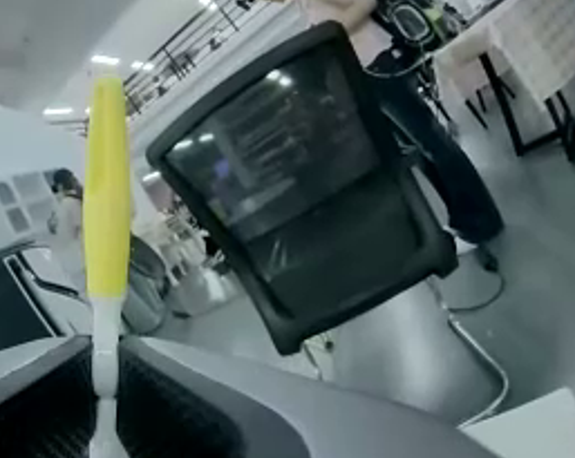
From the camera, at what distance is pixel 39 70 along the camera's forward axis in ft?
15.565

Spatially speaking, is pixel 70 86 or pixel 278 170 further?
pixel 70 86

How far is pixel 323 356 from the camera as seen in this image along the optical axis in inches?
55.62

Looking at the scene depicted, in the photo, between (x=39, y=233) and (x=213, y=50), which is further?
(x=213, y=50)

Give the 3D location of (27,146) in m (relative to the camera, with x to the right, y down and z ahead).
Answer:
(-2.683, -0.847, 2.789)

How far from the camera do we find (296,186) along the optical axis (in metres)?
0.765

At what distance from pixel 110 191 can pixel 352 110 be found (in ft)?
2.253

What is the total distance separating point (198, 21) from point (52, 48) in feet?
9.449

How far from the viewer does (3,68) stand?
4158 mm

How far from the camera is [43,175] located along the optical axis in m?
2.667

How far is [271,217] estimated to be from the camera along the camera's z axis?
2.613 feet

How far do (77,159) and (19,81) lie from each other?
3.418 metres

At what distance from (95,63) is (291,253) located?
6.308 metres

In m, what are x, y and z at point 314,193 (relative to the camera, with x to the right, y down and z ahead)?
(0.059, -0.076, 0.784)

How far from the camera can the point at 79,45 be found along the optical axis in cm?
476.9

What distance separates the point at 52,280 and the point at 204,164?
116.0 cm

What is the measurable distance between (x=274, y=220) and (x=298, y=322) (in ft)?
0.787

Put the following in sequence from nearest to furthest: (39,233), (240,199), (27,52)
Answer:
1. (240,199)
2. (39,233)
3. (27,52)

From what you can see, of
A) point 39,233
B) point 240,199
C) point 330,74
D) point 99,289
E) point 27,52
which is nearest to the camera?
point 99,289

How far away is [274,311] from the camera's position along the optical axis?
83.4 cm

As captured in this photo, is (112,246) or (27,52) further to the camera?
(27,52)

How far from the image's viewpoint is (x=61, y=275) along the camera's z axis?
1.389 metres

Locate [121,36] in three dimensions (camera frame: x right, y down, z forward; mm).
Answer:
(-2716, -3511, 4997)
